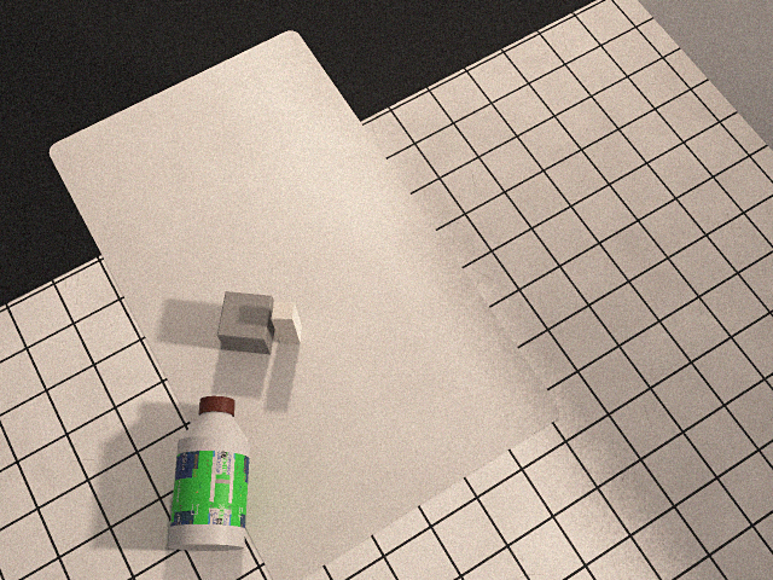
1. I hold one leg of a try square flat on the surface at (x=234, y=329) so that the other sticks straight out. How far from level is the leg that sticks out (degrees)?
89
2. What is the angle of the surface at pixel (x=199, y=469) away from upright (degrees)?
82
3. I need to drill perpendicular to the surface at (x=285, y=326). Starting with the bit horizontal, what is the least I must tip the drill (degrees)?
0
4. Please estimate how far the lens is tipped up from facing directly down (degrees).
22
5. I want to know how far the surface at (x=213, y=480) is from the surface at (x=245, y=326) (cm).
13.7
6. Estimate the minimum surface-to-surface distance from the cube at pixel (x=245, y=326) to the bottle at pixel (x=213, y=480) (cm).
5.3
